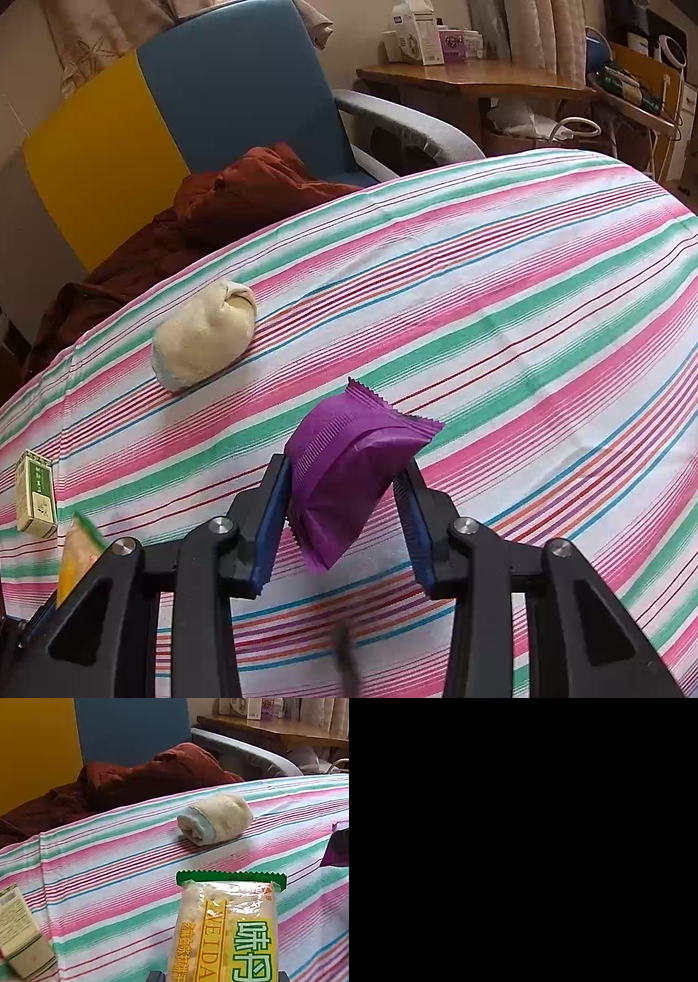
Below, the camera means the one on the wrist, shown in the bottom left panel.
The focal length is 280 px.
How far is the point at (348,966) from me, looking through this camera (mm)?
143 mm
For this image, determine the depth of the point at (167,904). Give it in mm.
209 mm
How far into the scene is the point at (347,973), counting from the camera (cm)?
13.9 cm
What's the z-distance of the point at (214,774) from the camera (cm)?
44.4 cm
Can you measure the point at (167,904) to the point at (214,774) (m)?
0.292 m
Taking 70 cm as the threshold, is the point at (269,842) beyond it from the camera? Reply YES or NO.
NO
